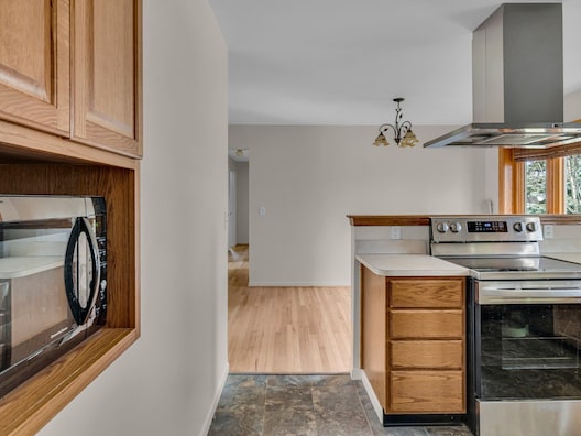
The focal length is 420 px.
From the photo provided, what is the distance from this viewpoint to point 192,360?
1.97m

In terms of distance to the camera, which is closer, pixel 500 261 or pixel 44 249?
pixel 44 249

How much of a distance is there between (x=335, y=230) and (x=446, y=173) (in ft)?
6.09

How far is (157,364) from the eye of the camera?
1477 millimetres

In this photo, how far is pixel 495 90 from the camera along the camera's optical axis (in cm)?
267

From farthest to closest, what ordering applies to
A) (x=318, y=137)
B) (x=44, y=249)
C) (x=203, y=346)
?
(x=318, y=137) > (x=203, y=346) > (x=44, y=249)

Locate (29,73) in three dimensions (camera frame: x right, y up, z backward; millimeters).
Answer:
(-398, 221, -643)

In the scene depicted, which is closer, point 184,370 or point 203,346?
point 184,370

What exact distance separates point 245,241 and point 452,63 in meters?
8.17

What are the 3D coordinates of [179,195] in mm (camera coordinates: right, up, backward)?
(-456, 93, -1742)

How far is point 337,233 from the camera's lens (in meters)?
6.16

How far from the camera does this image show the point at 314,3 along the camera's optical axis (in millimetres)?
2424

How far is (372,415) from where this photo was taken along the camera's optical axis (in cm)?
250

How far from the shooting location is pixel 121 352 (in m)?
1.07

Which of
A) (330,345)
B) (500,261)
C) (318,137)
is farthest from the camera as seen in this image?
(318,137)

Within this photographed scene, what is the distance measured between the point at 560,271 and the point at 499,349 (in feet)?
1.72

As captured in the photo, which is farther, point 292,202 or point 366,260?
point 292,202

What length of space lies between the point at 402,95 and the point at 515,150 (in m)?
2.34

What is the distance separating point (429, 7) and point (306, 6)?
2.39 ft

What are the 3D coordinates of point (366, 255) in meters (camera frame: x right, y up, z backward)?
(0.52, -0.26, -2.85)

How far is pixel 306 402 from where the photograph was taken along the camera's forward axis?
8.68ft

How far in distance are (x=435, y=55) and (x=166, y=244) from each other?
9.07 ft

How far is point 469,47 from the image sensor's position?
3.15 meters
